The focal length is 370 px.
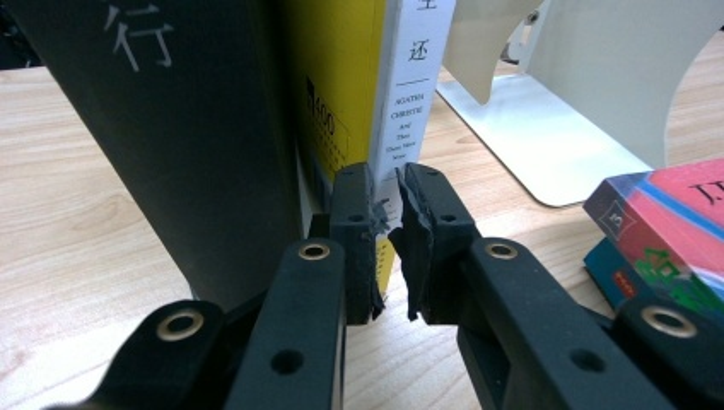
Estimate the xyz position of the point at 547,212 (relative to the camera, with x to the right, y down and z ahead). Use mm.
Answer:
(97, 4, 190)

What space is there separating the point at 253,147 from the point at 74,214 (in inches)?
5.77

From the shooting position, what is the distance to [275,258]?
0.109 meters

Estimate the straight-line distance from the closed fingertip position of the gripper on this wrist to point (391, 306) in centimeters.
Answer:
5.1

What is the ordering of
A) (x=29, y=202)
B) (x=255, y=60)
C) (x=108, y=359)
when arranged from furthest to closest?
(x=29, y=202) > (x=108, y=359) > (x=255, y=60)

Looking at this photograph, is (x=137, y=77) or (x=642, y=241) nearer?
(x=137, y=77)

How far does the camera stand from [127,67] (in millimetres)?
65

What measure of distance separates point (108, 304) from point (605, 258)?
203mm

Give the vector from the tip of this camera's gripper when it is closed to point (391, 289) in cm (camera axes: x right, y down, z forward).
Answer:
(0.3, 2.9, 4.3)

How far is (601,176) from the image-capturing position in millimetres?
209

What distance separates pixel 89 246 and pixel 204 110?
0.132 m

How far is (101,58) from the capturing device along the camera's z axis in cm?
6.3

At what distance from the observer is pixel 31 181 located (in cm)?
19.2

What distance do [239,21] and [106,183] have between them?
0.169m

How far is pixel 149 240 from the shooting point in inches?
6.64

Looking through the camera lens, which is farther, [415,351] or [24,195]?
[24,195]

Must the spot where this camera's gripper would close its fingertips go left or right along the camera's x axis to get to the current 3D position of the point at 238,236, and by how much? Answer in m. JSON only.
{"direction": "left", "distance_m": 0.045}

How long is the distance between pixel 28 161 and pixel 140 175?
182 millimetres

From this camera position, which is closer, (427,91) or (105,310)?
(427,91)

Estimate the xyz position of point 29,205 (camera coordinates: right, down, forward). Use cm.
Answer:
(-16.2, 0.1, 18.0)

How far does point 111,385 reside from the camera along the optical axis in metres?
0.049

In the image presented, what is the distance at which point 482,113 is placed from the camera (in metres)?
0.250

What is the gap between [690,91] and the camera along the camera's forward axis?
291mm

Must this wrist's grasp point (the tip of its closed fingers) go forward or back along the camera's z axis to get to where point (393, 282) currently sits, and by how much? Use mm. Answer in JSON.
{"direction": "forward", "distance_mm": 45}

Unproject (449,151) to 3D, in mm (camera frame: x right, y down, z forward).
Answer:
(54, -32, 223)

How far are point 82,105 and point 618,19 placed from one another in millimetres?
268

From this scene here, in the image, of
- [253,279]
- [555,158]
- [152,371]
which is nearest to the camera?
[152,371]
